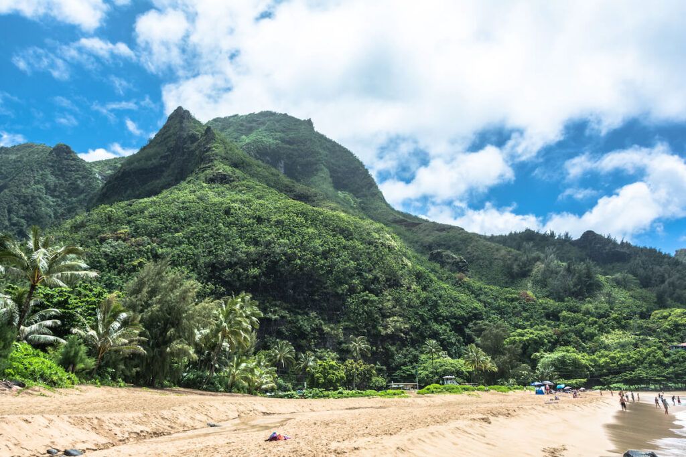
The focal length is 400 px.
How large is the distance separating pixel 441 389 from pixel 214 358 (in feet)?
95.0

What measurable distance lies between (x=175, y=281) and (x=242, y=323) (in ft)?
23.8

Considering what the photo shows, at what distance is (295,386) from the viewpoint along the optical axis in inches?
2420

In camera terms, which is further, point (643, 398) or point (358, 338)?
point (358, 338)

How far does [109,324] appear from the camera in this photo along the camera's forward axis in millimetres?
27891

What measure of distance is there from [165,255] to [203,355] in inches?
1810

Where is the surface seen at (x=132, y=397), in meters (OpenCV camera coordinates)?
(-11.42, 9.19, 21.73)

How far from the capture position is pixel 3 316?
898 inches

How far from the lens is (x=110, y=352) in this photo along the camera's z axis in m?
28.0

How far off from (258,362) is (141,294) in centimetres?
2225

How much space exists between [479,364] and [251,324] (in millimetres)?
42053

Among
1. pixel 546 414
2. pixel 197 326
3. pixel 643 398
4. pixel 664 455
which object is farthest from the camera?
pixel 643 398

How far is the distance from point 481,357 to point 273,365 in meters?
35.9

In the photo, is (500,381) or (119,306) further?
(500,381)

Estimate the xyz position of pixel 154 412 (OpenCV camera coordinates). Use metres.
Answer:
(-7.60, 7.42, 16.16)

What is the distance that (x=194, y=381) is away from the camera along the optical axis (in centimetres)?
3519

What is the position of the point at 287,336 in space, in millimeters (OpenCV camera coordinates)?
(-10631, 20499, 76188)

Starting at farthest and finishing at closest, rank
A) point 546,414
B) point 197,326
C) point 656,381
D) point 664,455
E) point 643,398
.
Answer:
1. point 656,381
2. point 643,398
3. point 197,326
4. point 546,414
5. point 664,455

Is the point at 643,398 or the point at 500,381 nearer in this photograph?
the point at 643,398

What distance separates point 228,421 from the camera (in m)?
19.5

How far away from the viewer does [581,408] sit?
36312 mm

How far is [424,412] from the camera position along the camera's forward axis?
23188 mm

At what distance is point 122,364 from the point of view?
2864cm
